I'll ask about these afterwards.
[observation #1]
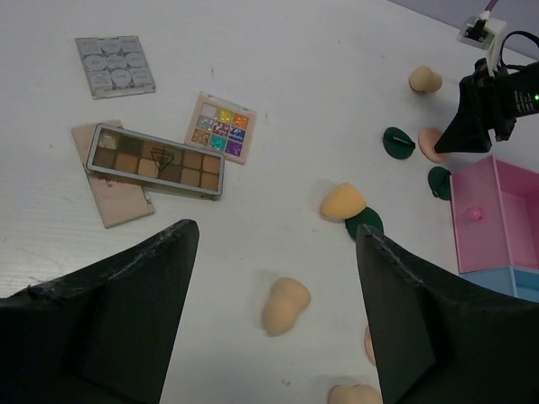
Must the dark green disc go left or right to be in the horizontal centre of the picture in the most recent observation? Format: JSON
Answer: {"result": "left"}
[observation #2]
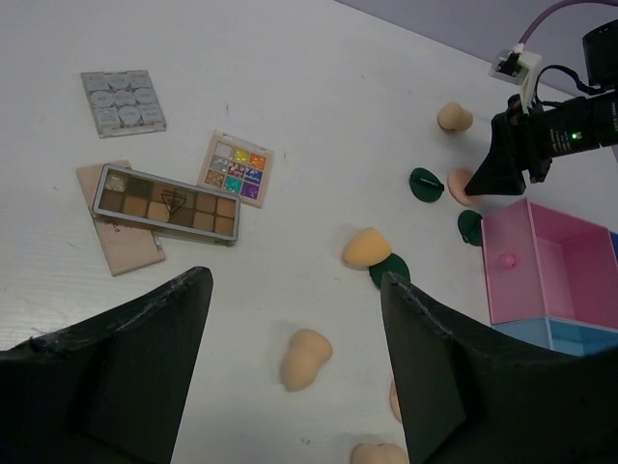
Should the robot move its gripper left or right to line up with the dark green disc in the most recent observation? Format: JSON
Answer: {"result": "right"}
